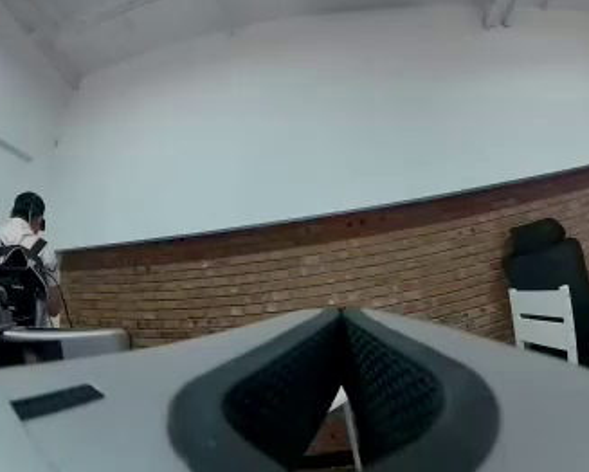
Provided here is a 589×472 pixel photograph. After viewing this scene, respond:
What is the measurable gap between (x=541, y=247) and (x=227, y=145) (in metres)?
1.958

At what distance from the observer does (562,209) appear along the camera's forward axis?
3.991ft

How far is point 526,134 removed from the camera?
1214 mm

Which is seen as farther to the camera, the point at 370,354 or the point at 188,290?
the point at 188,290

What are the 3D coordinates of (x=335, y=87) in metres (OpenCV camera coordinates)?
(0.243, -0.947, 1.539)

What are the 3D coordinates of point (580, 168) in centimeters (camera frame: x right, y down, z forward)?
(183.2, -34.7, 111.2)

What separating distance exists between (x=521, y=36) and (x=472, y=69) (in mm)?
697

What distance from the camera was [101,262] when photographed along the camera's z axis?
73.59 inches

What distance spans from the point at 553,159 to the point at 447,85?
856 millimetres

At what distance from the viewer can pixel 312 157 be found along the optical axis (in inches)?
59.15

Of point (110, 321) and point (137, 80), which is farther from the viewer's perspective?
point (137, 80)

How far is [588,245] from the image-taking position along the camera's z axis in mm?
1139

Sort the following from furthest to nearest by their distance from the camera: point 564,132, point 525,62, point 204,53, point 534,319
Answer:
point 204,53 > point 525,62 > point 564,132 > point 534,319

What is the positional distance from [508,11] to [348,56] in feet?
4.488

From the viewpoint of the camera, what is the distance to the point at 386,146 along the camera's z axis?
1415 millimetres

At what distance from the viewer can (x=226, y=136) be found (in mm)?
1645

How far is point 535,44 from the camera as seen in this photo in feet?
4.052

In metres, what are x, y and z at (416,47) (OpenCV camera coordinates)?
(0.829, -1.309, 1.458)

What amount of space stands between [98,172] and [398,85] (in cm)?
224.9

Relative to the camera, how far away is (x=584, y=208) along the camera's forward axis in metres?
1.170

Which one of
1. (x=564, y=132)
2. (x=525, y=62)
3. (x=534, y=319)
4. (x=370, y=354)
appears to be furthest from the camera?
(x=525, y=62)

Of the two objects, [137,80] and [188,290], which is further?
[137,80]

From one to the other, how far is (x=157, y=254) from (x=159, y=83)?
130.2cm
